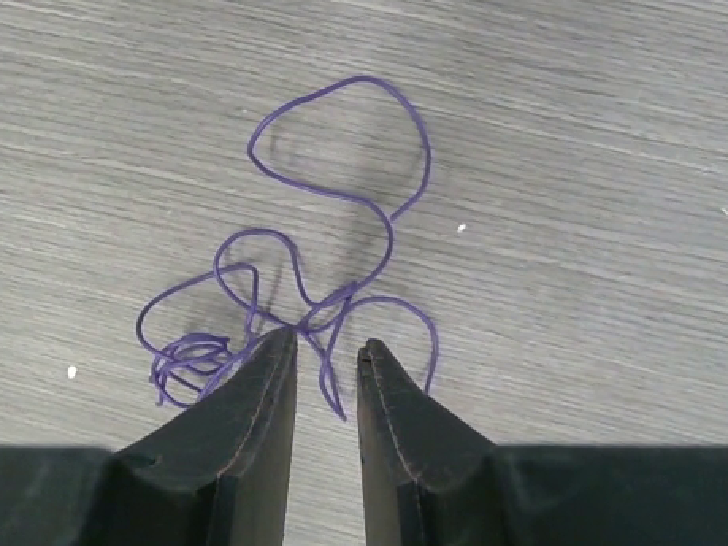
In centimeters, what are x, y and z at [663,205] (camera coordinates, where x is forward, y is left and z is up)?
(22.9, -10.8, 2.4)

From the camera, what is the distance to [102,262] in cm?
24.8

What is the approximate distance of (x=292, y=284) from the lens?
244mm

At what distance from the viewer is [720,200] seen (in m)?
0.227

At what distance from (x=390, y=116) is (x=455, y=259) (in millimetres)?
59

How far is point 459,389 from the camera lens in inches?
9.75

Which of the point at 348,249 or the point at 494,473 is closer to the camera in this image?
the point at 494,473

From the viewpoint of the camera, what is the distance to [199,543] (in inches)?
2.07

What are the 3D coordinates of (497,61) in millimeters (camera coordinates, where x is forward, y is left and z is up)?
(223, -47, 75)

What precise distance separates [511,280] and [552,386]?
46mm

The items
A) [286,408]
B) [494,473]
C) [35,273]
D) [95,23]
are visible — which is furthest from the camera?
[35,273]

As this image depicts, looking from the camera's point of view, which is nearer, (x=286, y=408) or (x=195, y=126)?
(x=286, y=408)

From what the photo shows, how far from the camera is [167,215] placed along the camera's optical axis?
0.242m

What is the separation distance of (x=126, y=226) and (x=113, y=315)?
0.038m

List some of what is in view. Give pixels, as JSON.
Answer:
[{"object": "purple wire", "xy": [387, 219]}]

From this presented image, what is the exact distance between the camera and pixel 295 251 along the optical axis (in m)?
0.241

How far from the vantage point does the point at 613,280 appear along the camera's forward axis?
23.5 cm

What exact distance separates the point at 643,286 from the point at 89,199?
0.709 ft
